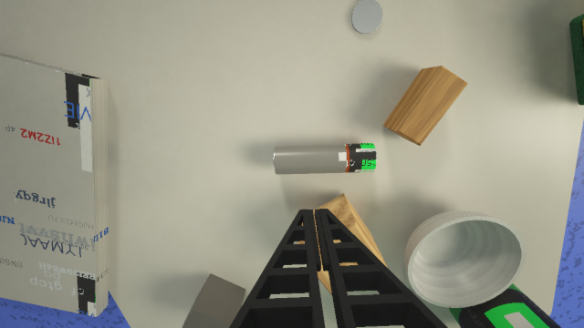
(1) Tell me which of the coin at 367,16 and the spot at pixel 59,322 is more distant from the lens.
[A] the coin at 367,16
[B] the spot at pixel 59,322
Solution: B
(2) Where along the depth axis is the battery at 325,158, counting from the camera?
[A] 109 millimeters
[B] 156 millimeters
[C] 224 millimeters
[D] 320 millimeters
Solution: B
(3) Estimate the true distance between the book at 53,187 and the block at 424,103.
[A] 599 millimeters
[B] 272 millimeters
Solution: B
(4) I'd like the distance from the camera to the book at 53,187.
[A] 177 millimeters
[B] 344 millimeters
Solution: A
